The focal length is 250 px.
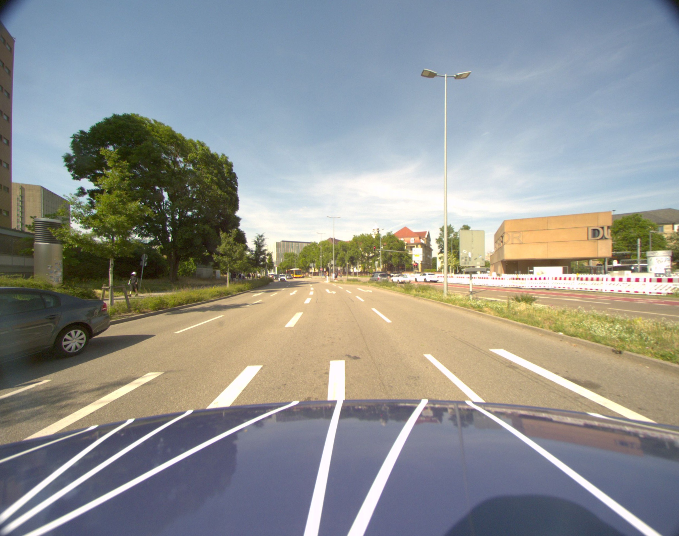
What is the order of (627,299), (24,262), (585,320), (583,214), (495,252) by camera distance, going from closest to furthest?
(585,320), (627,299), (24,262), (583,214), (495,252)

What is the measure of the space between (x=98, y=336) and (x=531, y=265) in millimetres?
39119

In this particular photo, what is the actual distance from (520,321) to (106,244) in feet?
47.4

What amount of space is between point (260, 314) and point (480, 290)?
18.4m

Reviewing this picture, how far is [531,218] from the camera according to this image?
28.6 m

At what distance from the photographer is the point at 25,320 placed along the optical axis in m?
4.35

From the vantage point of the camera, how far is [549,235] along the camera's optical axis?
27.8 metres

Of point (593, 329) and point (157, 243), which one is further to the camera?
point (157, 243)

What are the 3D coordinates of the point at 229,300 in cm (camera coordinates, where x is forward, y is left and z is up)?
(1729, 766, -226)

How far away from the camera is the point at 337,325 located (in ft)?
25.8

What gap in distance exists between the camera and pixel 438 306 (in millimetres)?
11010

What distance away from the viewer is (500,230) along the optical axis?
3447cm

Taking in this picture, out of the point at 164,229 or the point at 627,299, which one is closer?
the point at 627,299

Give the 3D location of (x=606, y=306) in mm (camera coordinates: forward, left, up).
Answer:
(10971, -11741, -1721)

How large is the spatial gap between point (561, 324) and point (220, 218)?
36.4 meters

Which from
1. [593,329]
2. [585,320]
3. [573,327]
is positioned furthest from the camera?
[585,320]

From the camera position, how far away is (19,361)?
13.5 feet

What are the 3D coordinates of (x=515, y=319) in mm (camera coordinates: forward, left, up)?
(7613, -5381, -1588)

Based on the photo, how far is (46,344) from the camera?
14.7ft

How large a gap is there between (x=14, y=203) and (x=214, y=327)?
57.1 meters

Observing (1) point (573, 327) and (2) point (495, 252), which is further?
(2) point (495, 252)

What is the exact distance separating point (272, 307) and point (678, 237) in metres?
119

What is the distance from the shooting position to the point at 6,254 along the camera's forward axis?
19.5 m
